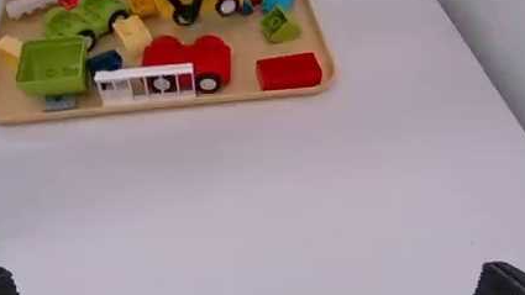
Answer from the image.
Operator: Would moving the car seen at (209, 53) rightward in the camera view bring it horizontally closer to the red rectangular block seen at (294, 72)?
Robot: Yes.
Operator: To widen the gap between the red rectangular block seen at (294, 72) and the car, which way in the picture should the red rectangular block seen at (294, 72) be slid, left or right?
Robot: Right.
